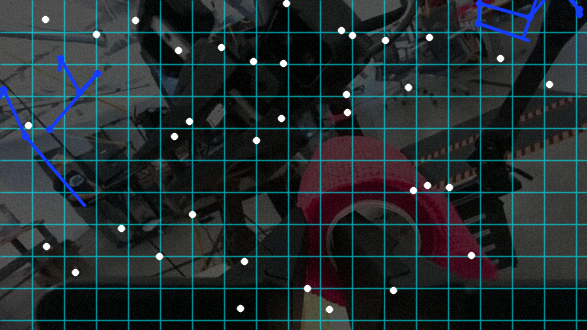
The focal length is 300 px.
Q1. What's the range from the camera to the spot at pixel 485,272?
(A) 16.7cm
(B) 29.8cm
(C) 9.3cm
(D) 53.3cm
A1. (C)

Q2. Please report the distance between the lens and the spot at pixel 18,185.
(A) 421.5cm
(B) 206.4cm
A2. (A)

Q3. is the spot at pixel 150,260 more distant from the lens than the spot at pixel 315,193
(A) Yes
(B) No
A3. (A)

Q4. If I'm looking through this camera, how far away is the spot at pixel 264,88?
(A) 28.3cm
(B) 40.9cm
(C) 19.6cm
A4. (C)

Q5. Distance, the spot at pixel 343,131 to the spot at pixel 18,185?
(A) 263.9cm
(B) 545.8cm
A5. (B)

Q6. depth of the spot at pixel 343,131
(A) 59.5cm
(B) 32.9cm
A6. (A)

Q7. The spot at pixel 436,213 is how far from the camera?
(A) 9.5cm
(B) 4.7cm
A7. (A)

